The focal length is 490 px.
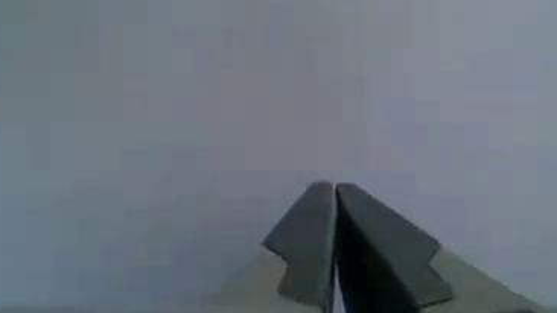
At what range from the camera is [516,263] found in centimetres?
13.2

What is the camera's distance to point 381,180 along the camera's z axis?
132 mm

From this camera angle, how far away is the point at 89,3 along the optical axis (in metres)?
0.13

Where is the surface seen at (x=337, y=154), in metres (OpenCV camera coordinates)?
(0.016, -0.001, 0.132)

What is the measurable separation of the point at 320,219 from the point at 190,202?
49mm

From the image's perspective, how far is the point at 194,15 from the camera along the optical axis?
13.4 centimetres

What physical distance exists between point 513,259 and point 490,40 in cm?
6.3

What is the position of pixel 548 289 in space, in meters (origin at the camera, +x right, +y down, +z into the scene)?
(0.072, 0.035, 0.131)

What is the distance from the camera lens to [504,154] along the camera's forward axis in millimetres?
137

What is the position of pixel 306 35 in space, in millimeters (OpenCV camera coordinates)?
(8, -34, 137)

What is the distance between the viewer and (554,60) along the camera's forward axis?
0.476 feet

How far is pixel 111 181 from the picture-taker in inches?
4.84

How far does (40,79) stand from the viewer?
125mm

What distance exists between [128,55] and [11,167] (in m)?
0.04

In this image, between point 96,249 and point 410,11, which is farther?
point 410,11

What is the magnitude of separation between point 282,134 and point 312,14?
0.04 m

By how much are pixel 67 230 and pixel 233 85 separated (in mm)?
54

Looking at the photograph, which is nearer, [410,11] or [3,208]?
[3,208]

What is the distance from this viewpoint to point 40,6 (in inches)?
5.06

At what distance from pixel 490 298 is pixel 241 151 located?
0.08 meters
